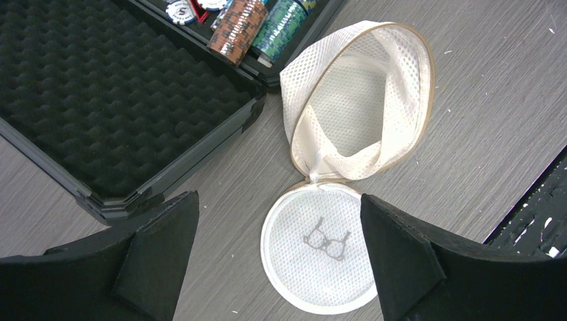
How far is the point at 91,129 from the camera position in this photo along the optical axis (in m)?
0.266

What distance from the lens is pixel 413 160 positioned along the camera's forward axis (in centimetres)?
35.9

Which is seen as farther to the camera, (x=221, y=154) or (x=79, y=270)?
(x=221, y=154)

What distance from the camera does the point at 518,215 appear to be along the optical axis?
0.338 meters

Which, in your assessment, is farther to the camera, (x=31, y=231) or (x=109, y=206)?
(x=31, y=231)

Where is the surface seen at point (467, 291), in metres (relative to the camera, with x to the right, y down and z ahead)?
(0.040, 0.028, 0.063)

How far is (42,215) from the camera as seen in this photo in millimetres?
405

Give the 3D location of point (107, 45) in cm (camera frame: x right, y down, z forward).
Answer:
(-20.6, -13.8, 33.6)

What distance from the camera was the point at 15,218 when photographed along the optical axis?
409mm

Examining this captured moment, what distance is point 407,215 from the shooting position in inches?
4.19

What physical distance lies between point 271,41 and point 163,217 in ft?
0.902

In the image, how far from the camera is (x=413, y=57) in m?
0.282

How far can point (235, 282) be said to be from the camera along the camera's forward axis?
368 mm

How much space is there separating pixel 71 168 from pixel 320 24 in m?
0.297

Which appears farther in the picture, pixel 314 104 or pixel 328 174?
pixel 314 104

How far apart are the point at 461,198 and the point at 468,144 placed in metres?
0.067

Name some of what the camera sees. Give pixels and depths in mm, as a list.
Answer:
- foam-lined lid (100, 100): 289 mm

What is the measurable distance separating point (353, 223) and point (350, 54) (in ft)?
0.691
